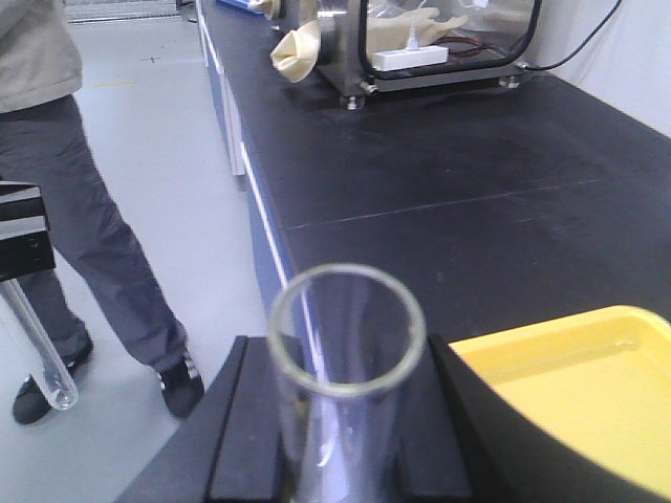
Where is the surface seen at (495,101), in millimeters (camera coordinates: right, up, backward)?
(331, 284, -1102)

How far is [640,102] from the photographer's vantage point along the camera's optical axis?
39.99 inches

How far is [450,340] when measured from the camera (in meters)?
0.550

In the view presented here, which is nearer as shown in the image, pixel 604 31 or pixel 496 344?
pixel 496 344

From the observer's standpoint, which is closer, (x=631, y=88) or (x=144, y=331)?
(x=631, y=88)

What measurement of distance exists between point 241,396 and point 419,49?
114.9 centimetres

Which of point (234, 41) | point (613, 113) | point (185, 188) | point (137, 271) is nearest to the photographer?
point (613, 113)

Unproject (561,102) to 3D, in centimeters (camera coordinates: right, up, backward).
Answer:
(46.8, 28.1, -110.2)

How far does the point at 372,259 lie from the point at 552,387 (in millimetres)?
252

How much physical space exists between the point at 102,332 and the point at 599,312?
4.711 ft

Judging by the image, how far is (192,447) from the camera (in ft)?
0.259

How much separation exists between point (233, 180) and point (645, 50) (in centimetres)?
166.1

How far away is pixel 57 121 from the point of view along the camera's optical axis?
1000mm

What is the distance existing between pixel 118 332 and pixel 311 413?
1347 mm

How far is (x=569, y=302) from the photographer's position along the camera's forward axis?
600mm

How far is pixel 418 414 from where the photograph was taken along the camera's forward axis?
0.092m

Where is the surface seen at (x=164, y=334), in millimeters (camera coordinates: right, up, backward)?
(-445, -255, -1333)

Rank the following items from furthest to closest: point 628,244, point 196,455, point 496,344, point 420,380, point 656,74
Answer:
point 656,74
point 628,244
point 496,344
point 420,380
point 196,455

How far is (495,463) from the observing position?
7.2 cm

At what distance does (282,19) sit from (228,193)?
3.263 ft

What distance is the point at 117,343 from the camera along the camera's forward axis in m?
1.539

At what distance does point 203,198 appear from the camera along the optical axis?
2159mm

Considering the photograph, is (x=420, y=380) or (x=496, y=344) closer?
(x=420, y=380)
